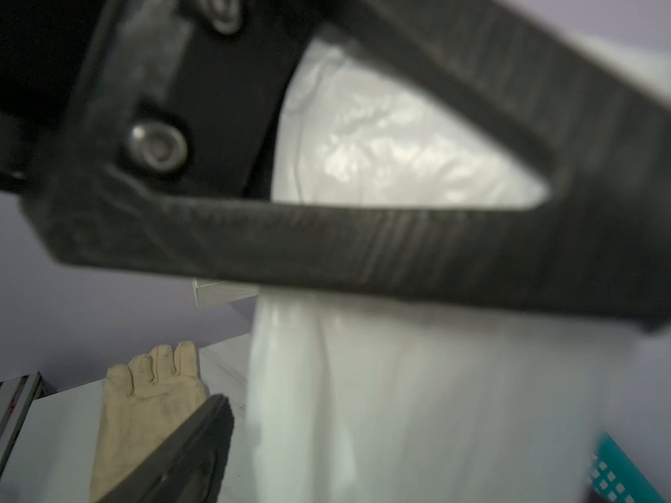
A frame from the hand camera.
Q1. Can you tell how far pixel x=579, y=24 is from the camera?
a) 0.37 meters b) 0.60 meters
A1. a

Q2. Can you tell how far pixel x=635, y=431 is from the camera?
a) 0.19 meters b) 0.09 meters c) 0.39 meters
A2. c

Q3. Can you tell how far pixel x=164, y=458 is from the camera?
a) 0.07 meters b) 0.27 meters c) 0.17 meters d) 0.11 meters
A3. a

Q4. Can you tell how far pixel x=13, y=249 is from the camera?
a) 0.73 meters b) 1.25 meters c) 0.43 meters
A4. c

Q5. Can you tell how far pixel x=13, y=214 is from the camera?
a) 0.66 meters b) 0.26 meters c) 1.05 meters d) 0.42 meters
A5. d

